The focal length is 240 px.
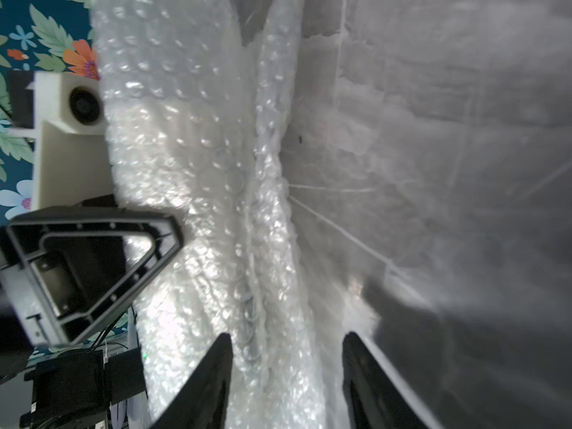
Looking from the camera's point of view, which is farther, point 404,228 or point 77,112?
point 77,112

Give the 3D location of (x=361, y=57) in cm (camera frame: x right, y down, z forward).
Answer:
(3.1, -6.1, 10.0)

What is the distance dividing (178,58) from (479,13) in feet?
0.362

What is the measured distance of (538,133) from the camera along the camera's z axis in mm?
64

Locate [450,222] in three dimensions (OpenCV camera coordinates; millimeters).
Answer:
(53, 2, 80)

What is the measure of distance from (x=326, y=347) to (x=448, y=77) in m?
0.117

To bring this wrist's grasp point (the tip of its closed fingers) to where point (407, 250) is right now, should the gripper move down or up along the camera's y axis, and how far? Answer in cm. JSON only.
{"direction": "up", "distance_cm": 3.6}

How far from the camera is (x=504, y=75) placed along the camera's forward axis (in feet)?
0.224

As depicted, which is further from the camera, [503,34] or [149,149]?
[149,149]

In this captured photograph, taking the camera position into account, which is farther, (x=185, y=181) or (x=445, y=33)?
(x=185, y=181)

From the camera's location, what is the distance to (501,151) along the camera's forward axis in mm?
70

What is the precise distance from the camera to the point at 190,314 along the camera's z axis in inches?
4.67

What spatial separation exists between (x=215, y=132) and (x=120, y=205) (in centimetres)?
6.1

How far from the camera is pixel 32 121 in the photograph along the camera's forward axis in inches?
5.67

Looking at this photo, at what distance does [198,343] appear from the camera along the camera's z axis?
0.389 ft

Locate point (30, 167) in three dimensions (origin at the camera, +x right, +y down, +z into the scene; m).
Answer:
(-0.520, -0.090, 0.467)

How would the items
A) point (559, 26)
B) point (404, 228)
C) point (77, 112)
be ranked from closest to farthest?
point (559, 26)
point (404, 228)
point (77, 112)

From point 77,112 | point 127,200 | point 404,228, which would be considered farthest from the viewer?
point 77,112

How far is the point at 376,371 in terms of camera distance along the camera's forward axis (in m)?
0.073

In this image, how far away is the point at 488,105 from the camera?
0.071m

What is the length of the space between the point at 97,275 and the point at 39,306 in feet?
0.087

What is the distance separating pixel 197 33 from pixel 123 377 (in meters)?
0.443

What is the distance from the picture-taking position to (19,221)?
0.111 meters

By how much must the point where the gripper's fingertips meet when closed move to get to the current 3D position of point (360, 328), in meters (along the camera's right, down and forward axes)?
(0.035, -0.002, 0.011)

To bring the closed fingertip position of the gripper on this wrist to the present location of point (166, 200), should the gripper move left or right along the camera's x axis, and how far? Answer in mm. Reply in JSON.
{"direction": "left", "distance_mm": 54}

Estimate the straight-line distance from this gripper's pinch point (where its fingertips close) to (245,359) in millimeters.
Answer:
34
